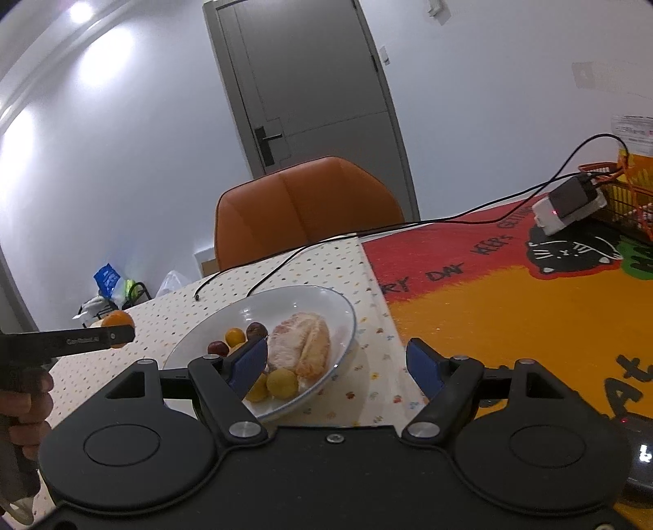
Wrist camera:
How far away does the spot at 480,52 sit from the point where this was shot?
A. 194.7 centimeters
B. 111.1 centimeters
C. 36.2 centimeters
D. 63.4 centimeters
D
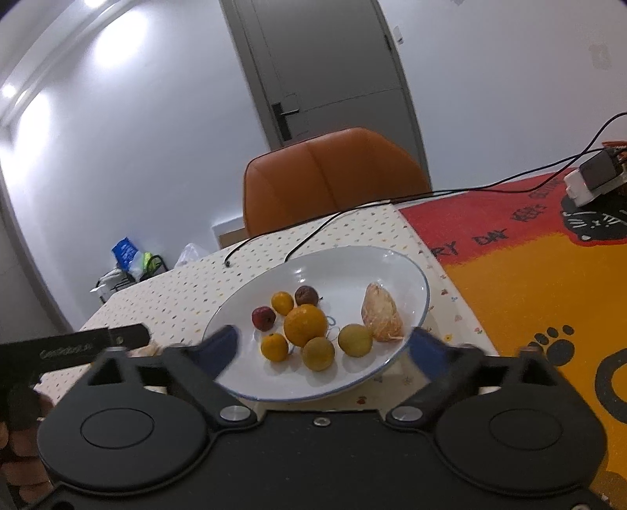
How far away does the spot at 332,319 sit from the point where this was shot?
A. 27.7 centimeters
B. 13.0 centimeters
A
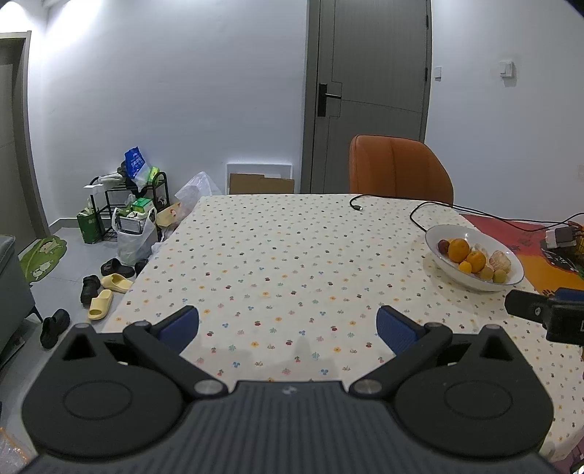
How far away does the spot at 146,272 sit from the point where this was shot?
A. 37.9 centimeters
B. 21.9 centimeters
A
